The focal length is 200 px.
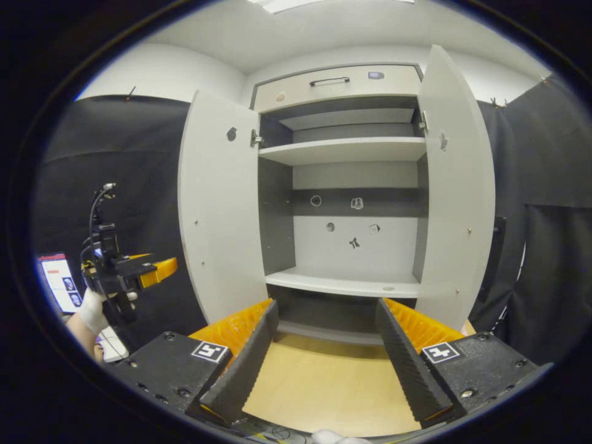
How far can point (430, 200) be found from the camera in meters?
0.39

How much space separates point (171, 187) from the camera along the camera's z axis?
3.246 feet

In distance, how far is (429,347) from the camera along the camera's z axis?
0.195 ft

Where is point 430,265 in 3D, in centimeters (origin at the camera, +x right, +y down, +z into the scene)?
(29.2, 10.2, 36.5)

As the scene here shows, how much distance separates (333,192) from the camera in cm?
80.7

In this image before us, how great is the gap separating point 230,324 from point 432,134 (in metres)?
0.46

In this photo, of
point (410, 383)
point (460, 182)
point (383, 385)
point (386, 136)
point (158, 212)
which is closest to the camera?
point (410, 383)

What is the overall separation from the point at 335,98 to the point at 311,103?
0.247 feet

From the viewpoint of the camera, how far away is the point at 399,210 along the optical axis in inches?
27.41

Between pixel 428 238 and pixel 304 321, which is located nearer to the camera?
pixel 428 238

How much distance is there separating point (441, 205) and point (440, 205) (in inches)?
0.45

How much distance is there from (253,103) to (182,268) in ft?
3.25

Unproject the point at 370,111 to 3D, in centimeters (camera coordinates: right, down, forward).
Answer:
(21.6, -39.9, 51.5)

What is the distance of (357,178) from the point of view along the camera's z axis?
750 mm

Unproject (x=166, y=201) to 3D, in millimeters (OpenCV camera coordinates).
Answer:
(-742, -149, 988)

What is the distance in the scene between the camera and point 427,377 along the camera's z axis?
4.3cm

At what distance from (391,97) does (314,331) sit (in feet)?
2.86

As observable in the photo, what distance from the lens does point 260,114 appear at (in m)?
0.56

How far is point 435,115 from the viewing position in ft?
0.86

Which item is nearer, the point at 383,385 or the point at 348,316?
the point at 383,385

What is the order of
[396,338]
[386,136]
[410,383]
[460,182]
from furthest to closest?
[386,136], [460,182], [396,338], [410,383]

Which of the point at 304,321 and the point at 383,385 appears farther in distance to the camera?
the point at 304,321

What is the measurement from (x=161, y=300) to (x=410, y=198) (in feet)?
4.82
